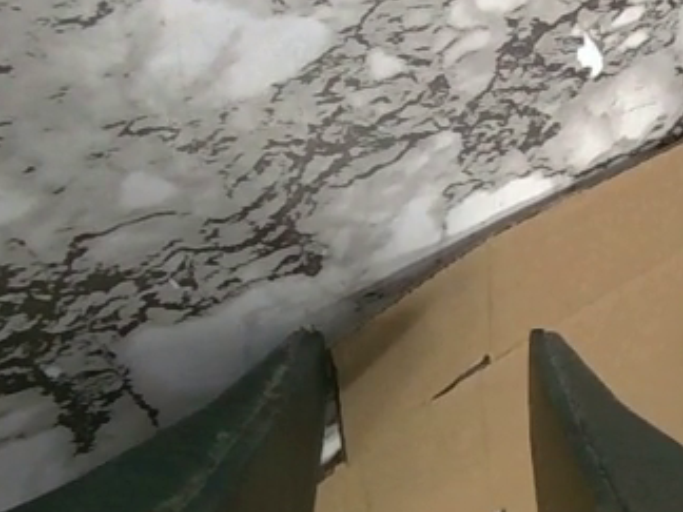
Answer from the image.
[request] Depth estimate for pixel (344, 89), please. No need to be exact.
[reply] I'd estimate 0.14 m.
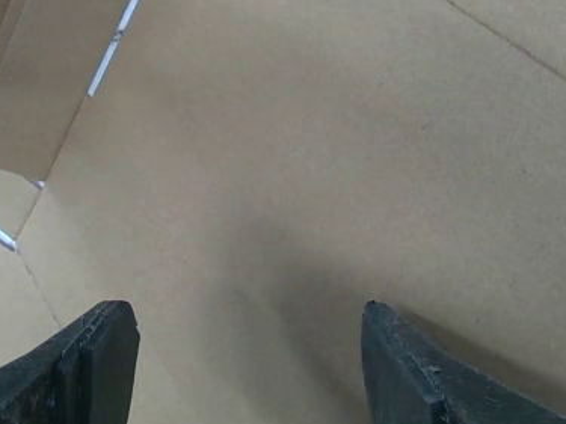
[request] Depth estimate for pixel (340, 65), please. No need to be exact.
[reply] I'd estimate 0.17 m.
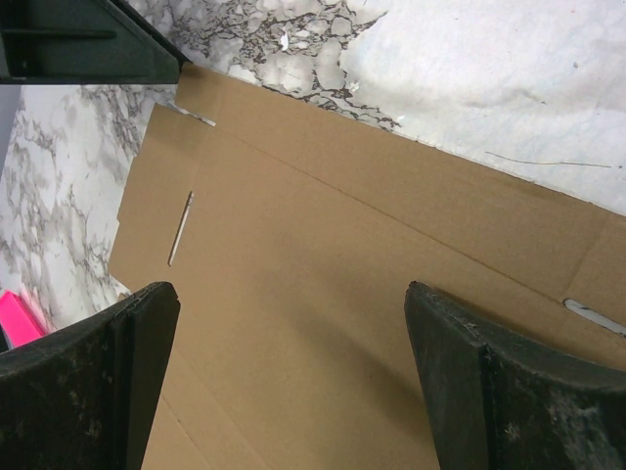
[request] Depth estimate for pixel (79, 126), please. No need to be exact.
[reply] I'd estimate 0.39 m.
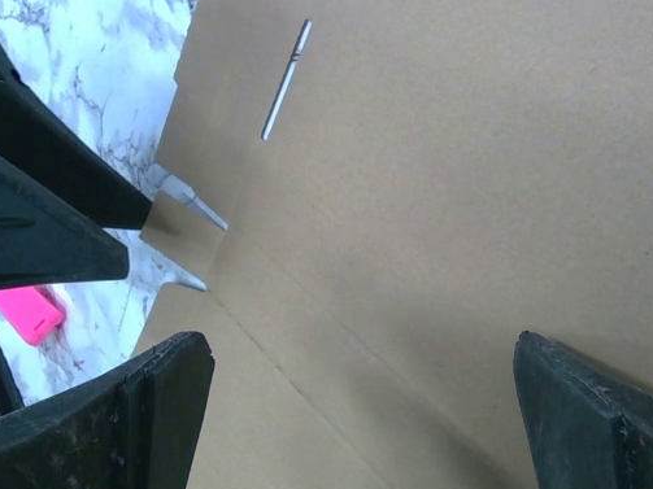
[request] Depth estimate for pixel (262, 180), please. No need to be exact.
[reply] I'd estimate 0.23 m.
